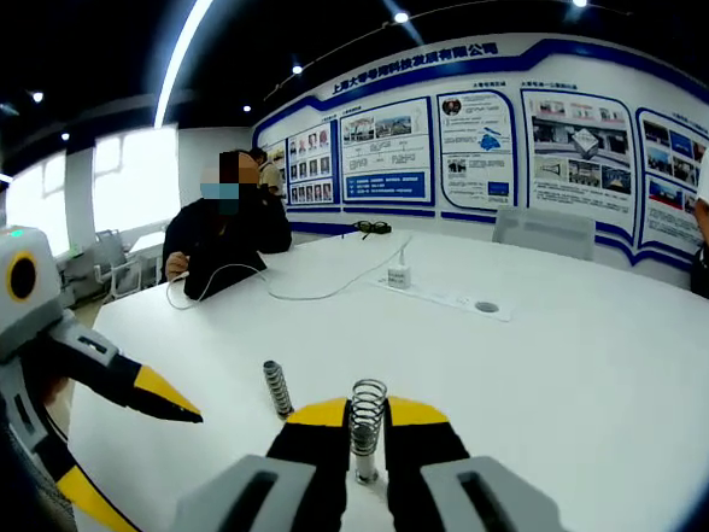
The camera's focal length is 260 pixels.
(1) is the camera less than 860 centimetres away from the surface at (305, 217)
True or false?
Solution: True
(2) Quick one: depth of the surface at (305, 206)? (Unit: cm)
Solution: 361.0 centimetres
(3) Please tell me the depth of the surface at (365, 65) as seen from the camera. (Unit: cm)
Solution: 223.7 centimetres
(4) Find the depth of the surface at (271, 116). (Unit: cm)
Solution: 369.0 centimetres
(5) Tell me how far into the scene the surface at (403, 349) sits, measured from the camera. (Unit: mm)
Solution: 283 millimetres
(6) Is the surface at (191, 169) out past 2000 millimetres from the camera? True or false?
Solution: True
